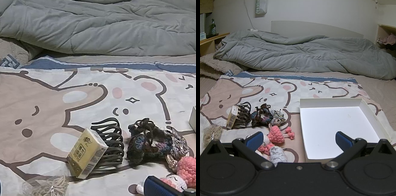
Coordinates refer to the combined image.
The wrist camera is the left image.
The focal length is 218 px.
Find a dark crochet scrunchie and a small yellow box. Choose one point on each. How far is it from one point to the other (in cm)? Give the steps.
Dark crochet scrunchie: at (147, 143), depth ~ 38.6 cm
Small yellow box: at (87, 153), depth ~ 36.5 cm
Offset across the image ~ 11.3 cm
Depth offset = 38.6 - 36.5 = 2.1 cm
Distance = sqrt(offset across the image**2 + depth offset**2) = sqrt(11.3**2 + 2.1**2) = 11.5 cm
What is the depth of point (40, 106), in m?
0.56
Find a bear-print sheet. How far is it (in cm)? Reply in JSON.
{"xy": [43, 101], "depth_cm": 57.5}
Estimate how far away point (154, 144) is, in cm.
38.6
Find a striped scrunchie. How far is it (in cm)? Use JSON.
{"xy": [177, 144], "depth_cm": 38.4}
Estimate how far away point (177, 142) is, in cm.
39.0
